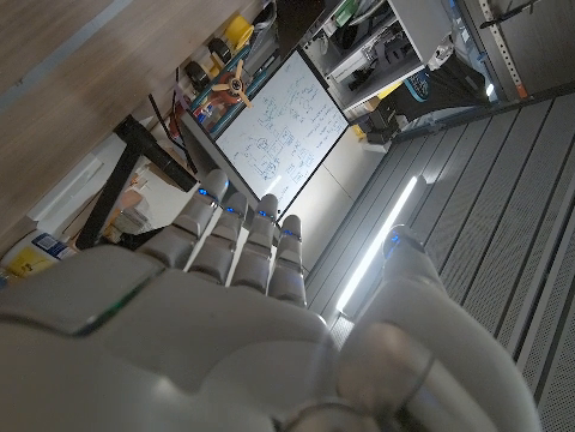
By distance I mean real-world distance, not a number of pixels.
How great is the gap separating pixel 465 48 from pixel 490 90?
40.8cm

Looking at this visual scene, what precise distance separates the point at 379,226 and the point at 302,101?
120.4 centimetres

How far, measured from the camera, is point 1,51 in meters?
0.199

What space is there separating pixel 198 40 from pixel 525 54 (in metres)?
2.422

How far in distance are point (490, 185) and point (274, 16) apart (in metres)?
1.716

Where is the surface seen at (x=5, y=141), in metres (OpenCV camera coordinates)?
(-0.272, -0.067, 0.271)

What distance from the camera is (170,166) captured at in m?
0.568

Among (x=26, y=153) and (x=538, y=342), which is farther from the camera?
(x=538, y=342)

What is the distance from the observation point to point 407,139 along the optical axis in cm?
291.4

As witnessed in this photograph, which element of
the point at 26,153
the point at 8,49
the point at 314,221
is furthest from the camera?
the point at 314,221

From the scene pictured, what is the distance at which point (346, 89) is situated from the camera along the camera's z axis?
246.2cm

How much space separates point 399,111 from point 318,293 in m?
1.773

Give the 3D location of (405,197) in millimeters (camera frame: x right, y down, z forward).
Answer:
(969, -140, 2133)

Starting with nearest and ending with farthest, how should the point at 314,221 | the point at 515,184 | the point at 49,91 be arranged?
1. the point at 49,91
2. the point at 515,184
3. the point at 314,221

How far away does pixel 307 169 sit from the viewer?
2.335 m

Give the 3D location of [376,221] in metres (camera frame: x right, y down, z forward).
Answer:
(0.826, 0.047, 2.407)

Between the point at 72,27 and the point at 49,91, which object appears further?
the point at 49,91

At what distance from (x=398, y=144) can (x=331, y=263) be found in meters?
1.530

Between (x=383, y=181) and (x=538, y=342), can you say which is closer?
(x=538, y=342)

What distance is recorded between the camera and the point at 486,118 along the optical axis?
224.0cm

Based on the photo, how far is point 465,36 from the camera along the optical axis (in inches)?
80.30

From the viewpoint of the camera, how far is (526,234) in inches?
55.58

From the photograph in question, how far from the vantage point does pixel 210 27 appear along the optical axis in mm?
512
